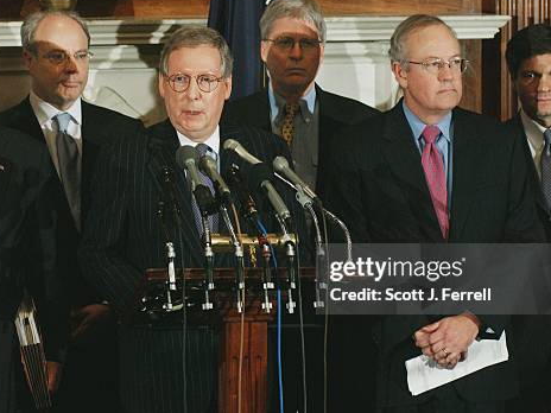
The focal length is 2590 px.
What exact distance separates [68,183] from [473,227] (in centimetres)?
213

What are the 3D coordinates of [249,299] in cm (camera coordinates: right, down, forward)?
(-7, 24, 661)

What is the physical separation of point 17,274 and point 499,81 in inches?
167

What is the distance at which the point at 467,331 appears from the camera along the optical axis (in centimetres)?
796

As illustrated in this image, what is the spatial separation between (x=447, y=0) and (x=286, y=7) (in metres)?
2.50

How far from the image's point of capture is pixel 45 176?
8.63 m

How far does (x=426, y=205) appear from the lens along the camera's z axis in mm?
8286

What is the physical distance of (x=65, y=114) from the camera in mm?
9914

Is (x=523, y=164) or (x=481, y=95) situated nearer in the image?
(x=523, y=164)

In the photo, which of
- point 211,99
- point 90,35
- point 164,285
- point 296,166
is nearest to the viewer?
point 164,285

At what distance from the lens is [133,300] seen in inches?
294

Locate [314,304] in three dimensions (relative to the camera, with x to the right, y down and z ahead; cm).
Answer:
(10, 26, 694)

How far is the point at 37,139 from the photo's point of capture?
9249mm

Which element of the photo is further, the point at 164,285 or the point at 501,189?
the point at 501,189

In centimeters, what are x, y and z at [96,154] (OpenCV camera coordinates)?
(-68, -20, 977)

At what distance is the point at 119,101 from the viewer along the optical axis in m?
11.9

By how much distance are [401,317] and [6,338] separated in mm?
1271

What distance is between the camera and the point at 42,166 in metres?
8.63

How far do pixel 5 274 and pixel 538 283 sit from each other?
6.22 ft

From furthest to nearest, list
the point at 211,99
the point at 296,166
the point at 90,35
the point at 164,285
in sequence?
the point at 90,35
the point at 296,166
the point at 211,99
the point at 164,285

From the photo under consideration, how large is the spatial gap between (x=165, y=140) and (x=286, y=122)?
174 cm

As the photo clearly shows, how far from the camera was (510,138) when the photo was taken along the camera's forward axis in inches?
337
